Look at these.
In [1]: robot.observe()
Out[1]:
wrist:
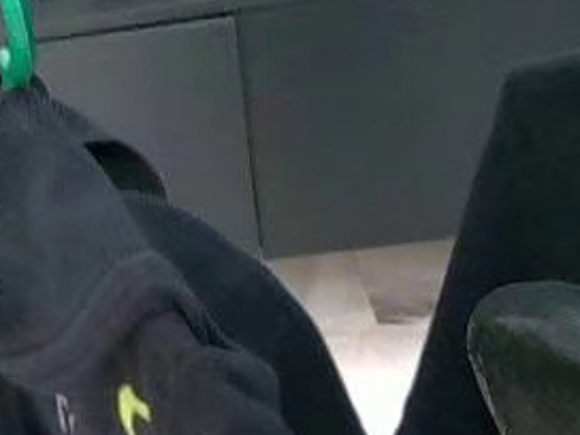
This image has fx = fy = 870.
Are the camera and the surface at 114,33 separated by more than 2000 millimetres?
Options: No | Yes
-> No
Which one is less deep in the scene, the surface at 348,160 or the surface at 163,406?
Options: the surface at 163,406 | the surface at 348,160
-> the surface at 163,406
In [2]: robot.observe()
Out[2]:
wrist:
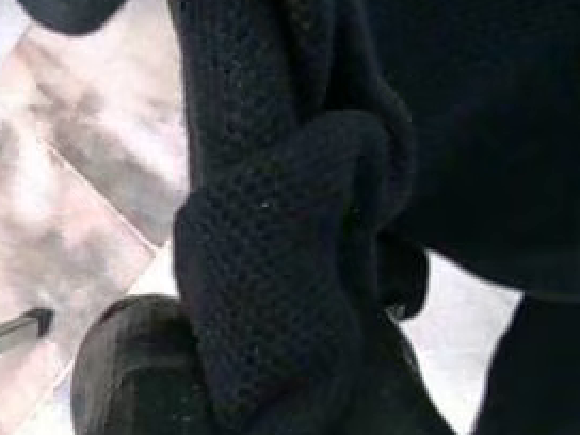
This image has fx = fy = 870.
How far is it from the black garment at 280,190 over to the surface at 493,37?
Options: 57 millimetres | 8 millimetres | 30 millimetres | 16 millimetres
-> 57 millimetres
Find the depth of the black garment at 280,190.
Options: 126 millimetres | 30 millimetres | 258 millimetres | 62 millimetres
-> 62 millimetres
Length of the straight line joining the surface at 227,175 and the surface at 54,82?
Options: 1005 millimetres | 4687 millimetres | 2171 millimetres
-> 1005 millimetres
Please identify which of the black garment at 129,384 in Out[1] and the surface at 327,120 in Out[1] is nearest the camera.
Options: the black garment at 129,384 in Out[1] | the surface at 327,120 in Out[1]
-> the black garment at 129,384 in Out[1]
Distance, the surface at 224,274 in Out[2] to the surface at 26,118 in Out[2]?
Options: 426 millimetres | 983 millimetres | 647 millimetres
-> 983 millimetres
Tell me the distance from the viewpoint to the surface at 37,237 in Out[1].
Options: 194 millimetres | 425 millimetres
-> 194 millimetres
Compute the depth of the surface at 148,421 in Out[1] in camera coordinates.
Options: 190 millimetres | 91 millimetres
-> 190 millimetres
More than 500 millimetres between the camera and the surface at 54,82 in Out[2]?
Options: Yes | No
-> Yes
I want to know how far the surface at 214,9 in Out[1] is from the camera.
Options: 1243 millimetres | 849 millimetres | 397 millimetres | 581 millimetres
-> 849 millimetres
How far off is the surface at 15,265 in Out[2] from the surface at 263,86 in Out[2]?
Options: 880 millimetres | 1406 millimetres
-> 880 millimetres
